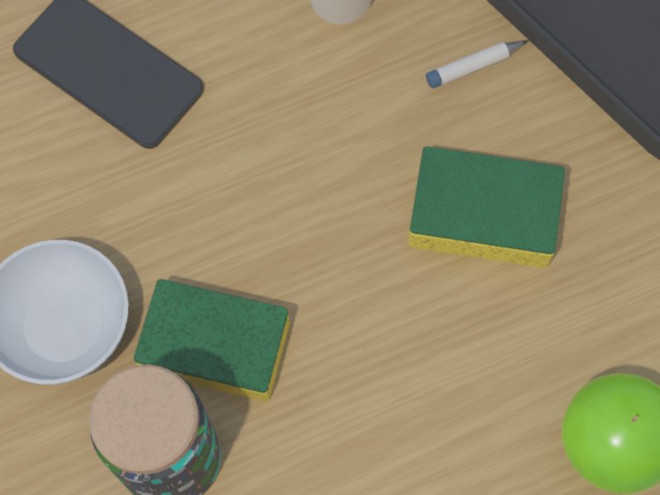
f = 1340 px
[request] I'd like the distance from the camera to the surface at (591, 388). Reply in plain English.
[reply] Close to 92.8 cm.
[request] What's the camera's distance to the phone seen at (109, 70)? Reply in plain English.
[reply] The depth is 107.5 cm.
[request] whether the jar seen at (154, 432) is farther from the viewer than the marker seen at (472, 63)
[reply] No
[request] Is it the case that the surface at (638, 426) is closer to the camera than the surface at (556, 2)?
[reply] Yes
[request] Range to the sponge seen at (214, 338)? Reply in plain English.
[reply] Looks like 97.2 cm.
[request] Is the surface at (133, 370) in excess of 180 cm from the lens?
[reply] No
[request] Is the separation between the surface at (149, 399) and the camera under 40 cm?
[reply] No
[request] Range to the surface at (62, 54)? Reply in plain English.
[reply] 108.1 cm or so.
